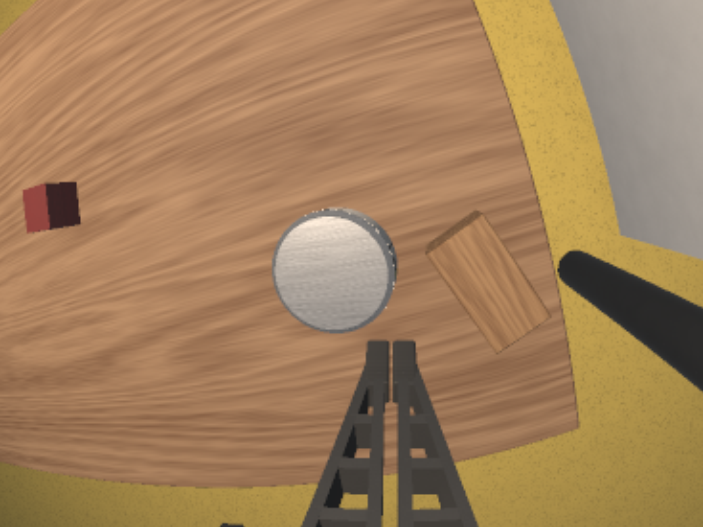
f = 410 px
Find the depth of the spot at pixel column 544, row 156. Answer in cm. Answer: It's 84.3 centimeters away.
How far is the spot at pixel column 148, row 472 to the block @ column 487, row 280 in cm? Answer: It's about 42.2 centimeters.
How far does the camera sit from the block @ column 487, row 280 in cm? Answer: Its depth is about 24.3 centimeters.
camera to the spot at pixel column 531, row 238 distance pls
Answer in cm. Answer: Depth: 27.6 centimeters.
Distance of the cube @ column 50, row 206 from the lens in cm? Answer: Looks like 30.6 centimeters.
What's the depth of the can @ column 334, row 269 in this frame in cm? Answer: 26.9 centimeters from the camera.
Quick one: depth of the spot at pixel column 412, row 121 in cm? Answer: Roughly 27.5 centimeters.
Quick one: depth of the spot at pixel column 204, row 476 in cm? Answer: Around 37.6 centimeters.
